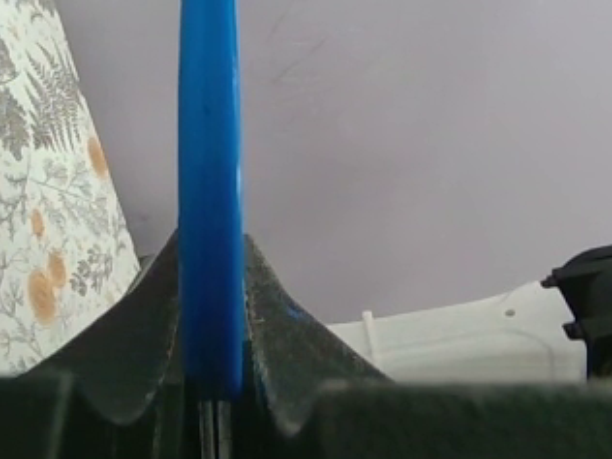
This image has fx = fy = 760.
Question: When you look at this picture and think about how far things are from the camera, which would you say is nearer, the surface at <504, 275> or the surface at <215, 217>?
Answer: the surface at <215, 217>

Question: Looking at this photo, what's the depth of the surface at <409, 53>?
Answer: 75.5 centimeters

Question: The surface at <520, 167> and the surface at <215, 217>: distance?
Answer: 75.6 centimeters

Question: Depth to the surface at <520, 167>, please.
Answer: 80.5 centimeters

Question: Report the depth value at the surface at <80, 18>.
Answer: 72.4 centimeters

